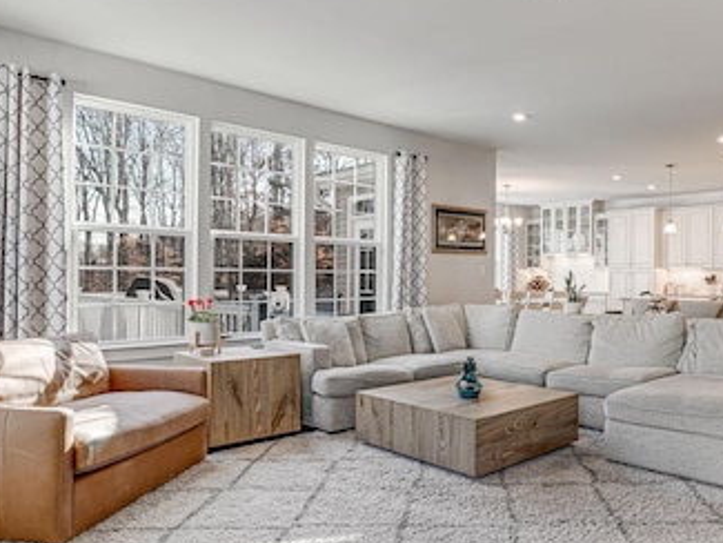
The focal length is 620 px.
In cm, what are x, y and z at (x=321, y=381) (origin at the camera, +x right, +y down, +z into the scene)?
(-27, 80, 457)

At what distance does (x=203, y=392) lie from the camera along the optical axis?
3.88 metres

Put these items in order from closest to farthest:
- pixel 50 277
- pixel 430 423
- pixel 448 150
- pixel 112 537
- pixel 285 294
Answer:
1. pixel 112 537
2. pixel 430 423
3. pixel 50 277
4. pixel 285 294
5. pixel 448 150

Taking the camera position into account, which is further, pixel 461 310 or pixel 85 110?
pixel 461 310

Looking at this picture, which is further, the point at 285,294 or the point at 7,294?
the point at 285,294

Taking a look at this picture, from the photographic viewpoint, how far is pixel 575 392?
4118mm

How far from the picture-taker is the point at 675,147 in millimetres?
7001

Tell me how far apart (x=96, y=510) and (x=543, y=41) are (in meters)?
3.69

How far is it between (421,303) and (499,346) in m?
1.12

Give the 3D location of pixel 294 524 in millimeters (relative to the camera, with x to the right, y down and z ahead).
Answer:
(-290, 1161, 2883)

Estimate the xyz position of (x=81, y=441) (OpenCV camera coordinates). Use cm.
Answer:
(-120, 75, 286)

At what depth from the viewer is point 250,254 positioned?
5630mm

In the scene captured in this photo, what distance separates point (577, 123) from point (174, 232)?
3977 millimetres

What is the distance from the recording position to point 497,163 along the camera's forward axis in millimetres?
8238

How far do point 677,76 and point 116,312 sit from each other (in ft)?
15.2

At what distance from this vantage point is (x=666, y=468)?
331 centimetres

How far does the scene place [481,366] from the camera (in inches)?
205

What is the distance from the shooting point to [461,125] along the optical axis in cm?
646

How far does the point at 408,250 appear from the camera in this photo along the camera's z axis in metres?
6.52

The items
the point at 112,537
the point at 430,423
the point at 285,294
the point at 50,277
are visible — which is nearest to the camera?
the point at 112,537

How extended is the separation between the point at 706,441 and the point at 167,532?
8.98 ft

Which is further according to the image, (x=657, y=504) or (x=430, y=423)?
(x=430, y=423)

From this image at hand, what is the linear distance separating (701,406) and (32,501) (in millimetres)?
3253
